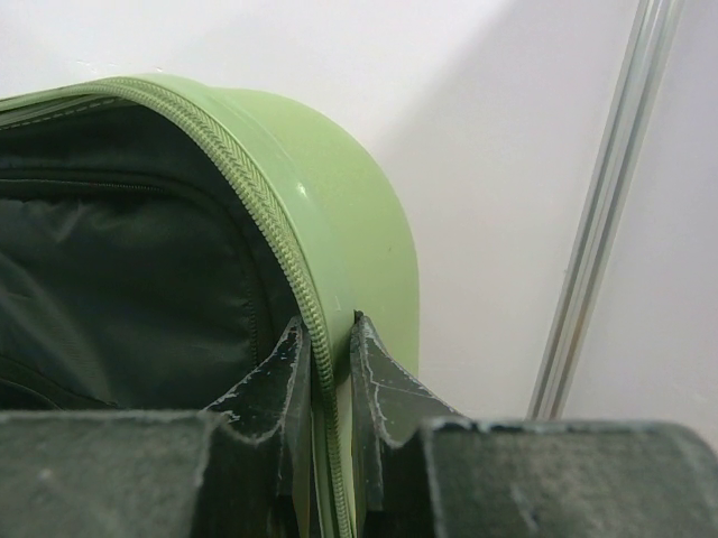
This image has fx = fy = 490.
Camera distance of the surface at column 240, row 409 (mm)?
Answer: 78
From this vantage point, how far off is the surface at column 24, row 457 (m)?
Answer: 0.031
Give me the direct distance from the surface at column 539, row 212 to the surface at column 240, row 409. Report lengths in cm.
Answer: 55.5
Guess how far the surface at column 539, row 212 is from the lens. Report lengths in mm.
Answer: 576
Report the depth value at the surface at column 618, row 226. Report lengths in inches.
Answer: 22.2
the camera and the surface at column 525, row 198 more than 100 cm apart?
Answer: No
